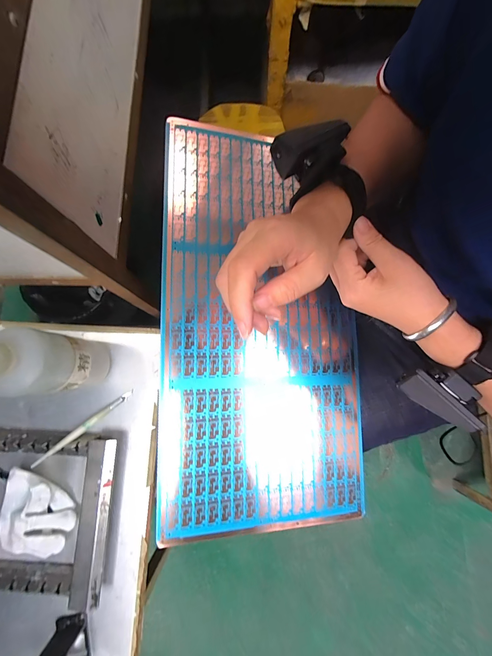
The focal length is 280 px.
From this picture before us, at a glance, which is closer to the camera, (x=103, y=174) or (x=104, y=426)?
(x=103, y=174)

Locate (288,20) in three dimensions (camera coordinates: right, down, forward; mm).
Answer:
(79, -575, 524)

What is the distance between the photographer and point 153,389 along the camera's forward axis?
0.411 metres

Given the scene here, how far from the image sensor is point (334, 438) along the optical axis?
0.345m

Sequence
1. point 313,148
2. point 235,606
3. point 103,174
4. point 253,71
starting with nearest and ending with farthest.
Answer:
point 313,148 → point 103,174 → point 235,606 → point 253,71

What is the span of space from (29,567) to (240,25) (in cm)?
130.9

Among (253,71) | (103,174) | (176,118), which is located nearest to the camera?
(103,174)

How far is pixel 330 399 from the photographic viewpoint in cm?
35.1

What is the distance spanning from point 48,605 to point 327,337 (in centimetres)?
51.1

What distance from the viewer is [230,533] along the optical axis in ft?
1.010

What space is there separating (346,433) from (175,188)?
367mm

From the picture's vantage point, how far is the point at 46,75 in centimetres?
21.2

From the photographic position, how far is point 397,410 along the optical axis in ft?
1.215

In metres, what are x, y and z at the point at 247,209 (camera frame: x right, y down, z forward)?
(0.002, -0.151, 0.357)

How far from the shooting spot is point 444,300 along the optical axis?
24.5 cm

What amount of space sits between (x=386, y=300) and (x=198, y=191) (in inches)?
9.91

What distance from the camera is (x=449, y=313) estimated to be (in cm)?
24.4

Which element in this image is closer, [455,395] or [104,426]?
[455,395]

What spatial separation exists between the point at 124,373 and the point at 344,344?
320mm

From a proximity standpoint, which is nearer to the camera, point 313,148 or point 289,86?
point 313,148

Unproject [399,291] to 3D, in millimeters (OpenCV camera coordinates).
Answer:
(135, -32, 245)

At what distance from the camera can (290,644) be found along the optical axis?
77.0 centimetres

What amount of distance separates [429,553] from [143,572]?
0.872 meters
